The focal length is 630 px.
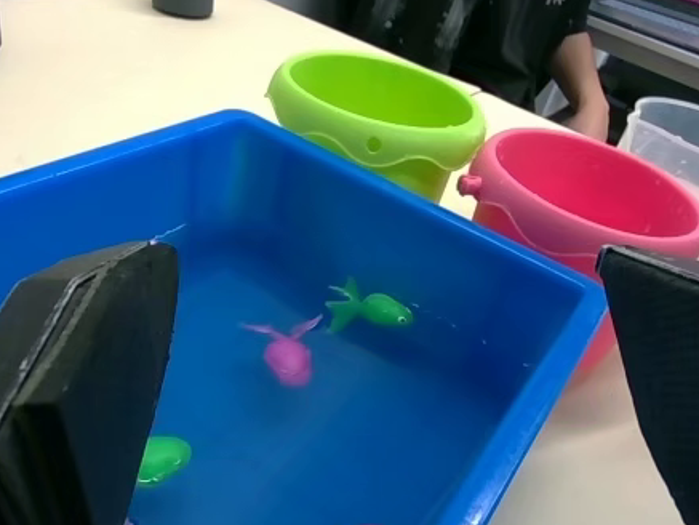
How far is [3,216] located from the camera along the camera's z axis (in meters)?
0.231

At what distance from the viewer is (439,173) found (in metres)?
0.337

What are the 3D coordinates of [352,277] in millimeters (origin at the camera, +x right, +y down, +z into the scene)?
(1, 8, 319)

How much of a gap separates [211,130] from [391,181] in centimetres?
9.1

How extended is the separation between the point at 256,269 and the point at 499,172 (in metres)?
0.137

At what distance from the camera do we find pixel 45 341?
0.063 metres

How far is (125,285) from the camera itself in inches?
2.89

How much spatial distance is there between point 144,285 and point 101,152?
0.206 meters

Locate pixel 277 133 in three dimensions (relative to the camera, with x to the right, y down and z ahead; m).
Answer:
(-0.037, -0.065, 0.321)

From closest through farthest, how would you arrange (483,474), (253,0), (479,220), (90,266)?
(90,266), (483,474), (479,220), (253,0)

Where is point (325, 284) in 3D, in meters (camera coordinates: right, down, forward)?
(-0.013, 0.011, 0.328)

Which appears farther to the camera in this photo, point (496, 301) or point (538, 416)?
point (496, 301)

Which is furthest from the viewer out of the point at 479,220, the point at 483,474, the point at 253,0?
the point at 253,0

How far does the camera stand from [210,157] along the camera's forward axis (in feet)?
1.046

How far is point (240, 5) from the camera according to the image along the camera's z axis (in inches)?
32.24

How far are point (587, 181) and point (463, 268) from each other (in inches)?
5.26

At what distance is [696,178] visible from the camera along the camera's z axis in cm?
37.3

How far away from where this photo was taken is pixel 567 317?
0.261 metres

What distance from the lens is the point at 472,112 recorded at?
1.192 ft

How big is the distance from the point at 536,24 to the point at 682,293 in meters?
1.041

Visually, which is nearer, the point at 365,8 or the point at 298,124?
the point at 298,124

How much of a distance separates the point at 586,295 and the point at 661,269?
0.180 meters
